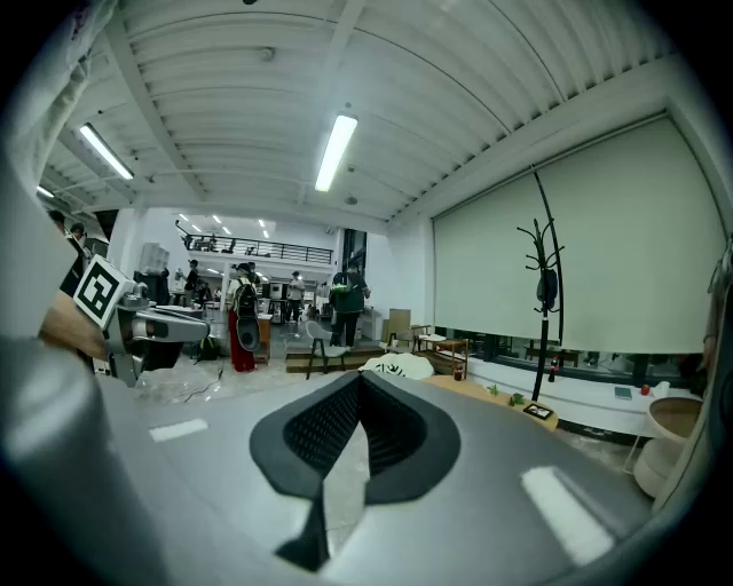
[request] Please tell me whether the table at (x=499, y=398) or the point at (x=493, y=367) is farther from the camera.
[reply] The point at (x=493, y=367)
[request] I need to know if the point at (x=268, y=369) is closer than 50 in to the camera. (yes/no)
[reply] No
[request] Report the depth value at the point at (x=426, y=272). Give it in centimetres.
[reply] About 262.4 cm
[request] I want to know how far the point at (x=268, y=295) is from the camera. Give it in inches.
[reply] About 177.9 in
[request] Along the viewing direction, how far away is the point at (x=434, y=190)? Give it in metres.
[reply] About 2.333 m
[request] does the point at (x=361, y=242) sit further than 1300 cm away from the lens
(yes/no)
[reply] No
